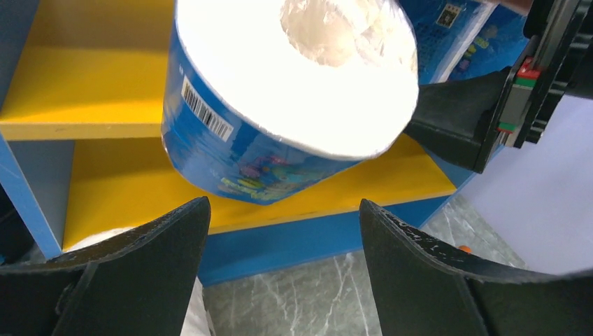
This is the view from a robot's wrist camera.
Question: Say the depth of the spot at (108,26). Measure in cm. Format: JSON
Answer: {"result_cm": 24.4}

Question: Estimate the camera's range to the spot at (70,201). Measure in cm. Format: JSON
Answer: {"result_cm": 27.3}

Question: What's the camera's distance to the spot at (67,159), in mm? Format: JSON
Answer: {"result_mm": 283}

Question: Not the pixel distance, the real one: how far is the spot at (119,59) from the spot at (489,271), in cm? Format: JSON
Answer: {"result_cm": 25.1}

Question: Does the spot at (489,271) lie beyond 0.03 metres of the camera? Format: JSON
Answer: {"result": true}

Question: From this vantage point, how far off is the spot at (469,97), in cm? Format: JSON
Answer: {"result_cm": 17.9}

